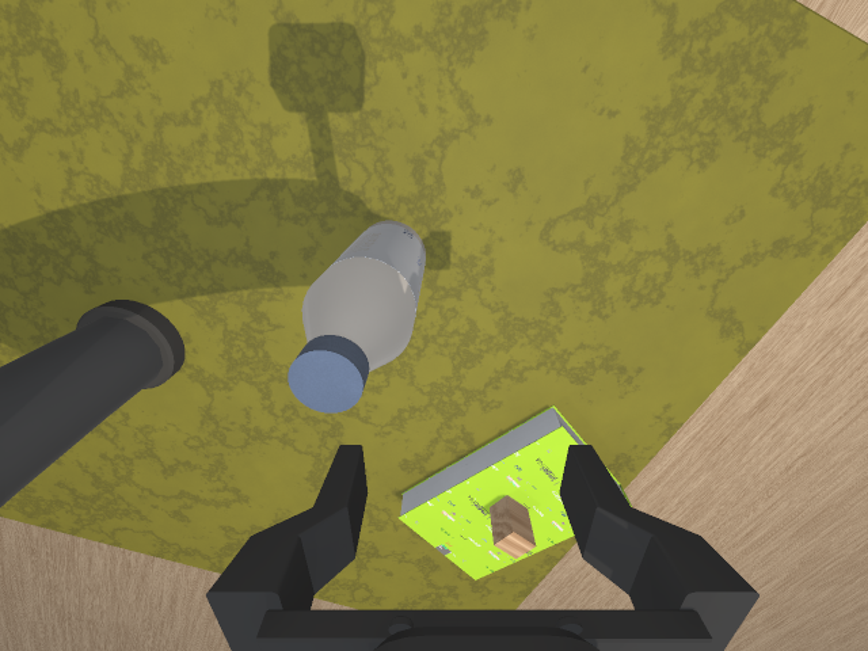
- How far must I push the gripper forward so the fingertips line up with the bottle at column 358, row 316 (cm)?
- 6.0 centimetres ahead.
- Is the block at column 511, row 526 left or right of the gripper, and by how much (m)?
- 0.066 metres to the right to line up with the block at column 511, row 526.
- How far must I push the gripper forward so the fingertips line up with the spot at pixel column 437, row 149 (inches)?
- The spot at pixel column 437, row 149 is 8.8 inches ahead.
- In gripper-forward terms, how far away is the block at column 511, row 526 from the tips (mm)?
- It's 149 millimetres.
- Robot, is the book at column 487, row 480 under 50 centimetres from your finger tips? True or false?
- true
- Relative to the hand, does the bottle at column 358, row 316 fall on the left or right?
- Looks like left.
